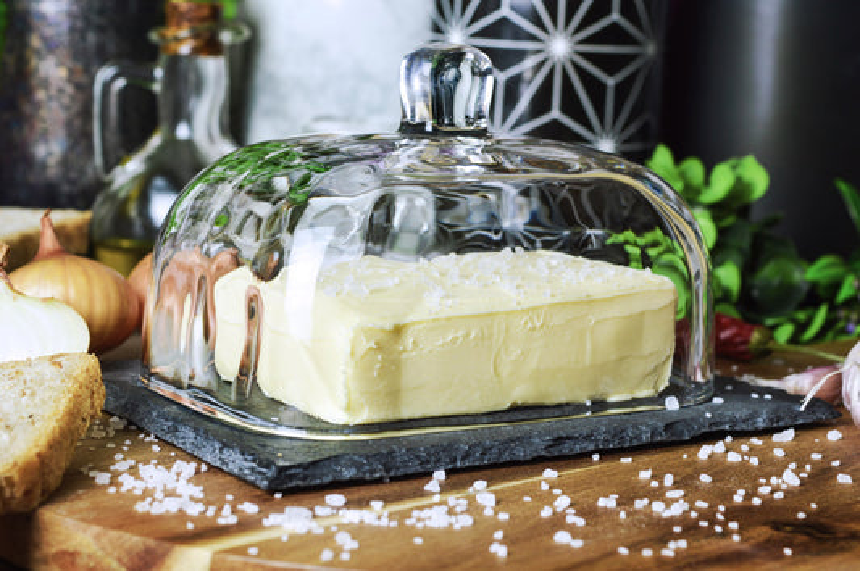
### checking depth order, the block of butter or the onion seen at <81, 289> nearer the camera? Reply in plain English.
The block of butter is nearer the lens.

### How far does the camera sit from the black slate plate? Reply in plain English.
It's roughly 16.9 in from the lens.

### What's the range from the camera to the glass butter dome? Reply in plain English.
The camera is 18.3 in from the glass butter dome.

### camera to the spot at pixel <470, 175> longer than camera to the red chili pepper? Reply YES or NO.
NO

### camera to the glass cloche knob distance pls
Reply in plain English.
18.6 in from the camera.

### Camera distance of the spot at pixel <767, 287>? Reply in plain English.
Estimated at 25.7 in.

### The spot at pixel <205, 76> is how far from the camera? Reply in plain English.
Around 26.8 in.

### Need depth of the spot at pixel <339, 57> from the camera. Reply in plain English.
Looks like 27.9 in.

